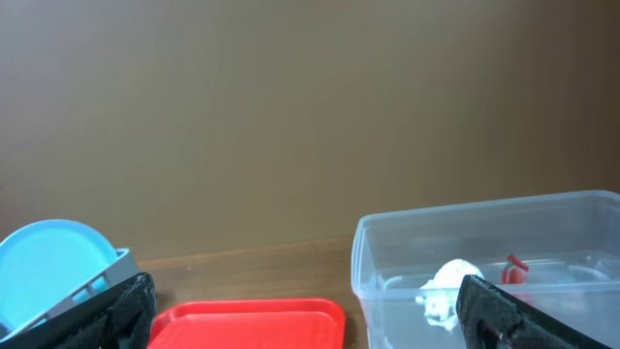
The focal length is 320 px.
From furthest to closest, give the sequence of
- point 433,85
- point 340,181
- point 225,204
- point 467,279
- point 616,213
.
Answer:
point 225,204 > point 340,181 > point 433,85 > point 616,213 > point 467,279

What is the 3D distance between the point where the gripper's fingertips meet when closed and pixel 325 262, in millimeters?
491

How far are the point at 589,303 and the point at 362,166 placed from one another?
38.7 cm

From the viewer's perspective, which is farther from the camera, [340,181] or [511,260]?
[340,181]

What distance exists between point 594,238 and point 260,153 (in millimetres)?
528

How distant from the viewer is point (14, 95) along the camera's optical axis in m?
0.669

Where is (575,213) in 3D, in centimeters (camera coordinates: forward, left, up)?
(40.0, -34.5, -5.2)

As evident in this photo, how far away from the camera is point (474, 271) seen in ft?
1.300

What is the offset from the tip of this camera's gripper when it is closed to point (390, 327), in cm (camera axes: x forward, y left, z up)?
(21.9, -8.4, -11.9)

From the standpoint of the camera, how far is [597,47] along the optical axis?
1.610 ft

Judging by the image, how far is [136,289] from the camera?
84mm

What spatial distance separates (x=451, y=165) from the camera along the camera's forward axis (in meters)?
0.577

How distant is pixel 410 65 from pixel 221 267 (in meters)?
0.522

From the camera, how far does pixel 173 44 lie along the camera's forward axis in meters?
0.584

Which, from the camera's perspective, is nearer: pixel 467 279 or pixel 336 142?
pixel 467 279

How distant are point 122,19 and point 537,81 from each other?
0.744m

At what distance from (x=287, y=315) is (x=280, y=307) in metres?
0.016

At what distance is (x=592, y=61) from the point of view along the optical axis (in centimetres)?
49.7

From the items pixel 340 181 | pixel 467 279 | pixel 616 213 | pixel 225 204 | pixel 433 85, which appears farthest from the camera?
pixel 225 204

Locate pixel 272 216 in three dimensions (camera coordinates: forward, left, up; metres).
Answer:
(0.663, 0.072, -0.091)

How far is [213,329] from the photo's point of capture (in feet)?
1.484

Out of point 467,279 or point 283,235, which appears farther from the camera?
point 283,235

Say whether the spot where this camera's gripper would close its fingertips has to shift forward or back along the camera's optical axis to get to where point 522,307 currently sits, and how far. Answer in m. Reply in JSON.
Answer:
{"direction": "back", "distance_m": 0.024}

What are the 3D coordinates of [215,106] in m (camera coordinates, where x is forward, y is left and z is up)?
(0.609, 0.178, 0.130)

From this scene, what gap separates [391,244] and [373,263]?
0.133 ft

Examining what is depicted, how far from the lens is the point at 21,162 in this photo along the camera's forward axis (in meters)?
0.717

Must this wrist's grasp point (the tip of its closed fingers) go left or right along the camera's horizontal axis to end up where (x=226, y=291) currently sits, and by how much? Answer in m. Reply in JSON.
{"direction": "left", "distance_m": 0.141}
